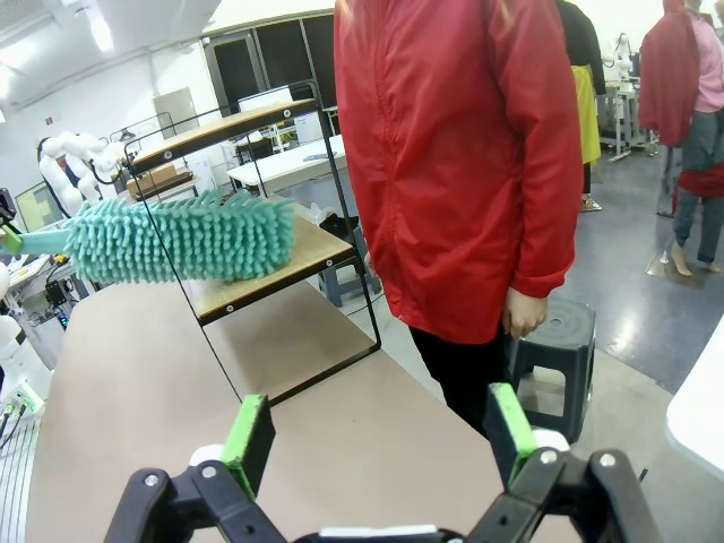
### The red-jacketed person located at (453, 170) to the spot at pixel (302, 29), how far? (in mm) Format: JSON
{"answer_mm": 7618}

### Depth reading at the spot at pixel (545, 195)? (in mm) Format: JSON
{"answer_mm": 462}

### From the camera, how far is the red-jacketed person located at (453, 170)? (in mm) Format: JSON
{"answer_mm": 534}

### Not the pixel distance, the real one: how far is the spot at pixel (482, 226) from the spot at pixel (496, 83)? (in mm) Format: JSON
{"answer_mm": 199}

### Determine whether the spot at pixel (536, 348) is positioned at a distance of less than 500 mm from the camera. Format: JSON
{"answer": false}

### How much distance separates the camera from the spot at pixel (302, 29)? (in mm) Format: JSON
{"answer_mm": 6523}

